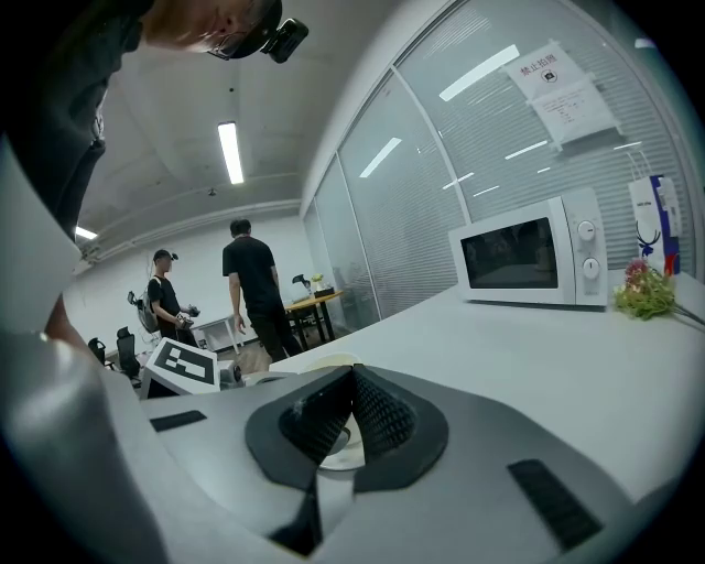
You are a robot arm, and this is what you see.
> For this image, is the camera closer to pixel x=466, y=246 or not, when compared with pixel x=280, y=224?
Yep
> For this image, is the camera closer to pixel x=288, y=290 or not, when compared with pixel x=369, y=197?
Nope
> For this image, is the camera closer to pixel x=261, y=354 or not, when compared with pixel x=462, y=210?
Nope
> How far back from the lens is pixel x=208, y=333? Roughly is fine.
261cm
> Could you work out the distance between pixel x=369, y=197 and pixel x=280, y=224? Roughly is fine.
268cm
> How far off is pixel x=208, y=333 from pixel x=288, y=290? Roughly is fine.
186cm
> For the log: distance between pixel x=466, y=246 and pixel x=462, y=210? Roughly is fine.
45cm
